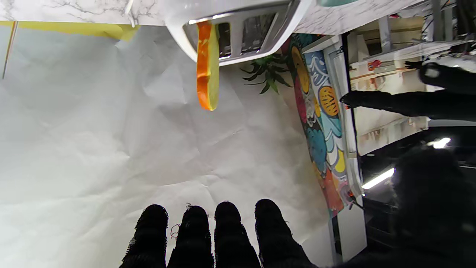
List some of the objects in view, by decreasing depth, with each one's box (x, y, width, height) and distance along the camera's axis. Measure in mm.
colorful painted panel: [282, 34, 70, 183]; 1226 mm
green plant: [241, 54, 50, 40]; 1072 mm
white toaster: [164, 0, 148, 66]; 219 mm
toy bread slice: [197, 21, 22, 90]; 196 mm

